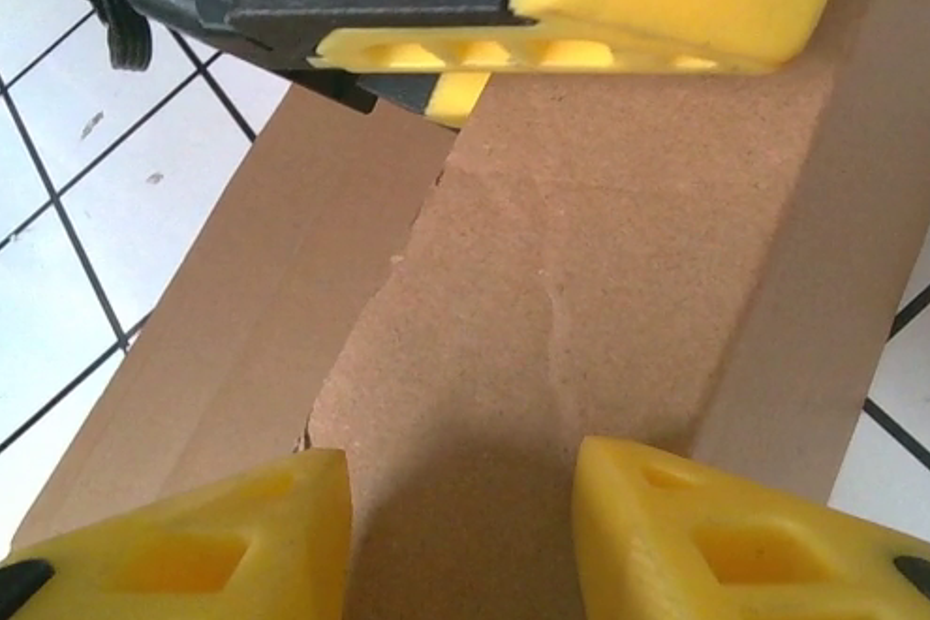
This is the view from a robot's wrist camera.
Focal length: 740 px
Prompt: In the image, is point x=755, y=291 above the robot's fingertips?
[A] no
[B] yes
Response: [B] yes

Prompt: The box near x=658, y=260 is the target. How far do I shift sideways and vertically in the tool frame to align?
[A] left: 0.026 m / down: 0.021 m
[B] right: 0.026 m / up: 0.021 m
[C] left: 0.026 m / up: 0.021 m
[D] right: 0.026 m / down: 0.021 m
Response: [B] right: 0.026 m / up: 0.021 m

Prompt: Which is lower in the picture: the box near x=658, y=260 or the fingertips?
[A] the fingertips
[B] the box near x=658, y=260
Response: [A] the fingertips

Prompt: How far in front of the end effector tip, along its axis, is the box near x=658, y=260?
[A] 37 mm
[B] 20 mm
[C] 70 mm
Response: [B] 20 mm

